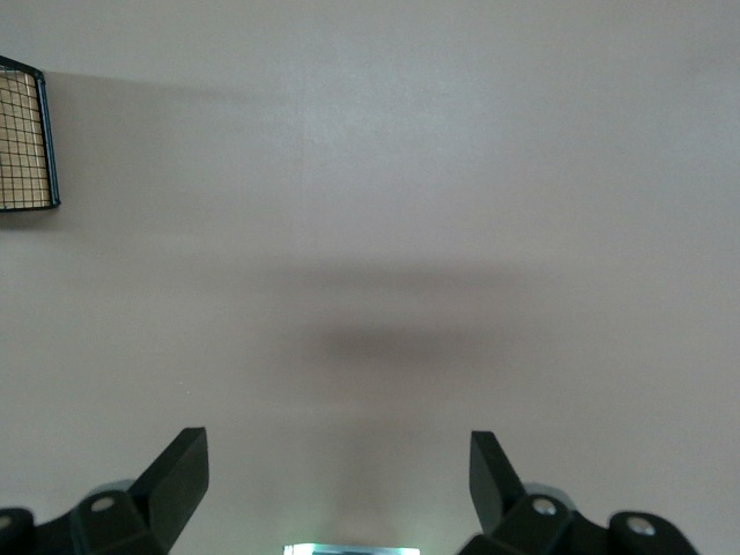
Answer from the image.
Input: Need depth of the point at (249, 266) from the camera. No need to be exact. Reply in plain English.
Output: 55 centimeters or so.
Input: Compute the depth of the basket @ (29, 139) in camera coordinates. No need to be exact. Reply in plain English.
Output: It's 50 centimeters away.
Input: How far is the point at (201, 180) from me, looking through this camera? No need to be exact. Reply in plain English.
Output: About 53 centimeters.
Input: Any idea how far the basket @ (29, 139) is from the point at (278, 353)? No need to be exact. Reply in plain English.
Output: It's about 38 centimeters.
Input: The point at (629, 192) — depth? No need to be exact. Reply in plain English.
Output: Roughly 53 centimeters.
